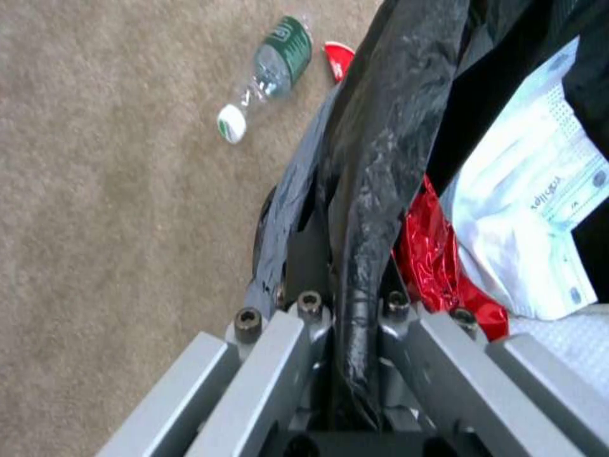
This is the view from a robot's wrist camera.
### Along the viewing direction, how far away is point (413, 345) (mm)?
Approx. 85 mm.

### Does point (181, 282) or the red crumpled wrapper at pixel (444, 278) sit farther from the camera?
Point (181, 282).

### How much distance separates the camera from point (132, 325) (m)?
Approx. 0.311 m.

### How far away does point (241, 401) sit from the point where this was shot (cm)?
Approx. 6.3 cm.

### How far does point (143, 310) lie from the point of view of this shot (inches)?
Approx. 12.5 in.

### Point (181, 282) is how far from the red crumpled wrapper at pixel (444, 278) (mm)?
Approx. 275 mm.

